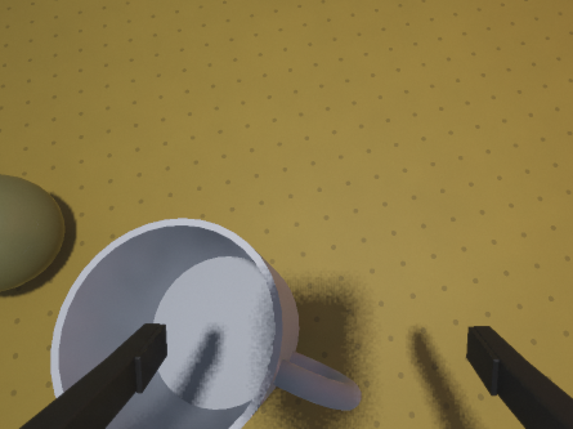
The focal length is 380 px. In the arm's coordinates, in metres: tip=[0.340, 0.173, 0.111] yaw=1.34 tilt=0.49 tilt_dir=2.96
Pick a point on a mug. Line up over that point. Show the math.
Mug: pixel (201, 329)
Spot straight below the gripper: (322, 331)
Gap right in the image ≈ -0.070 m
Gap up in the image ≈ 0.001 m
Image right, in the arm's axes = (cos(yaw), sin(yaw)) = (cos(1.34), sin(1.34)) = (0.229, 0.973)
Image up, in the arm's axes = (-sin(yaw), cos(yaw)) = (-0.973, 0.229)
Move = gap right × image right + gap up × image up = -0.070 × (0.229, 0.973) + 0.001 × (-0.973, 0.229) = (-0.017, -0.068) m
Target = tip + move = (0.340, 0.173) + (-0.017, -0.068) = (0.323, 0.105) m
Length of the move = √((-0.017)² + (-0.068)²) = 0.070 m
Lined up to begin with (within 0.02 m)? 0.070 ≥ 0.02, so no
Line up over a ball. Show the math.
Ball: pixel (19, 231)
Spot straight below the gripper: (322, 331)
Gap right in the image ≈ -0.156 m
Gap up in the image ≈ 0.050 m
Image right, in the arm's axes = (cos(yaw), sin(yaw)) = (cos(1.34), sin(1.34)) = (0.229, 0.973)
Image up, in the arm's axes = (-sin(yaw), cos(yaw)) = (-0.973, 0.229)
Move = gap right × image right + gap up × image up = -0.156 × (0.229, 0.973) + 0.050 × (-0.973, 0.229) = (-0.084, -0.140) m
Target = tip + move = (0.340, 0.173) + (-0.084, -0.140) = (0.256, 0.033) m
Length of the move = √((-0.084)² + (-0.140)²) = 0.163 m
Lined up to begin with (within 0.02 m)? 0.163 ≥ 0.02, so no
